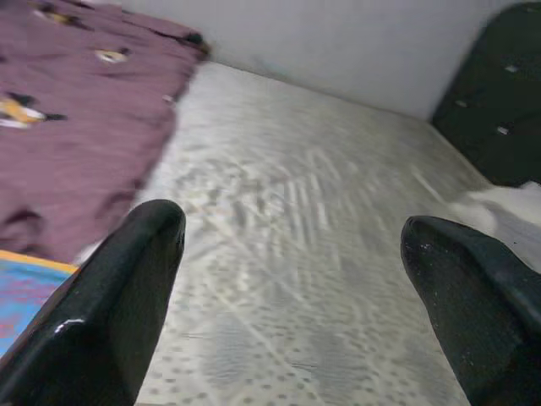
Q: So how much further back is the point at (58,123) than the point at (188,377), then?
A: approximately 0.300 metres
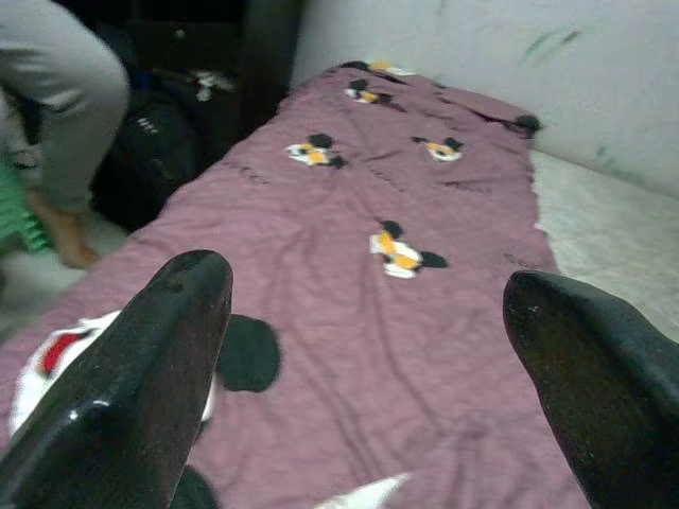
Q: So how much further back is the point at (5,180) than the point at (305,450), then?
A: approximately 0.489 metres
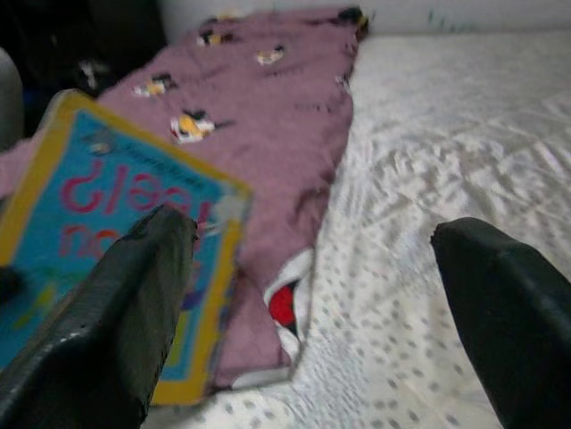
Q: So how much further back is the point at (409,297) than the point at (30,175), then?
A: approximately 0.148 metres
